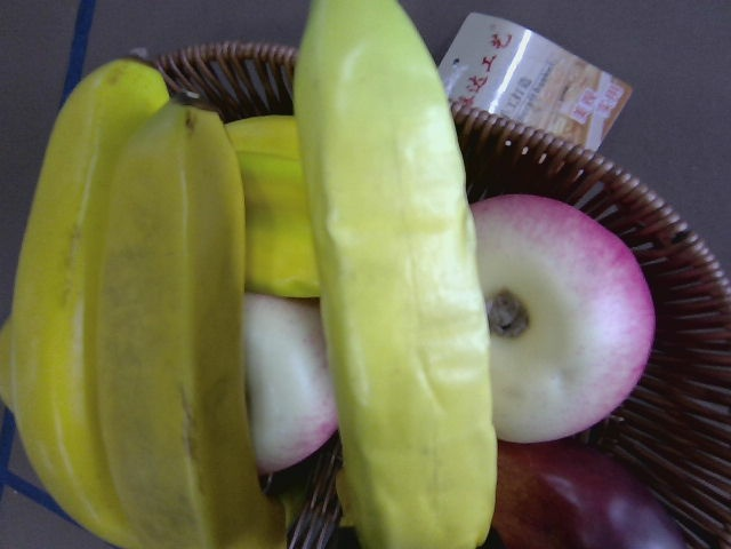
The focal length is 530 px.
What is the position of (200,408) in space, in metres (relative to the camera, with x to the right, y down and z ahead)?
(-0.047, 0.038, 0.148)

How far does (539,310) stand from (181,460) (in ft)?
0.36

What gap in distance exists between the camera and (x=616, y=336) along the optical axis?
0.15m

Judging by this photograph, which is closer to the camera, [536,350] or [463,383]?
[463,383]

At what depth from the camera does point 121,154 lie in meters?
0.16

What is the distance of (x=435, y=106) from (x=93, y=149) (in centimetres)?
11.7

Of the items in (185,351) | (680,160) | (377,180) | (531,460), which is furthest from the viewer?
(680,160)

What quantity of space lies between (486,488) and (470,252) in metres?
0.05

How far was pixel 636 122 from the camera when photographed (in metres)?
0.21

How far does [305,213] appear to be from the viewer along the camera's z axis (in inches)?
6.91

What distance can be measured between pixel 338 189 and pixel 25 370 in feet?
0.41

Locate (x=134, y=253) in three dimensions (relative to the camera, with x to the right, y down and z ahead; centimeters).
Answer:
(-6.6, -0.6, 15.0)

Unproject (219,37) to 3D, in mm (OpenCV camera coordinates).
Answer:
(-70, -112, 252)

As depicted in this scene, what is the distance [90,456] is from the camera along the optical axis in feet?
0.54

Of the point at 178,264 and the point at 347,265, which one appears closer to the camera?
the point at 347,265

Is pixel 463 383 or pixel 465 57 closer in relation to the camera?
pixel 463 383

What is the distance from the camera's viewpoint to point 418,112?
104mm

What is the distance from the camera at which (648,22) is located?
0.20 meters

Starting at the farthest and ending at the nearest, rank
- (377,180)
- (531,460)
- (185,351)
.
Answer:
(531,460)
(185,351)
(377,180)

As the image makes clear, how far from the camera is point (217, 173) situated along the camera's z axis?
156 mm

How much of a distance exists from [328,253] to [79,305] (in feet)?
0.32

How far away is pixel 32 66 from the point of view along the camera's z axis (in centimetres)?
28.5

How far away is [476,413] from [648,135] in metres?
0.16
